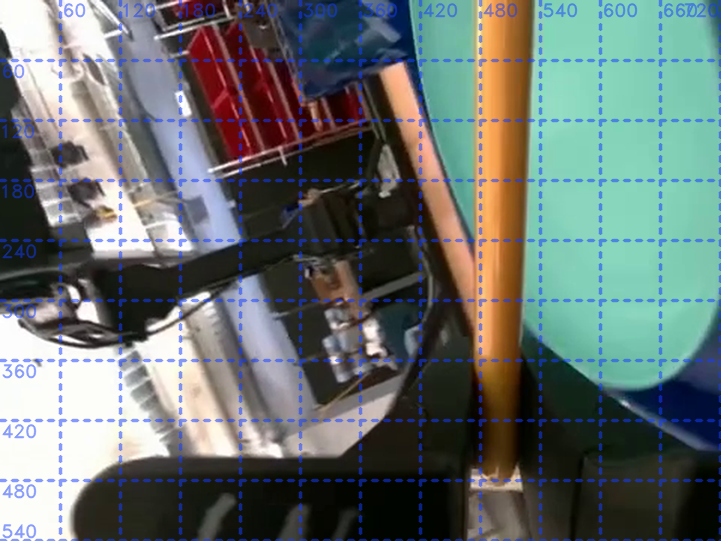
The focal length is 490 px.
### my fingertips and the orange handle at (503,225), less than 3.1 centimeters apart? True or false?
False.

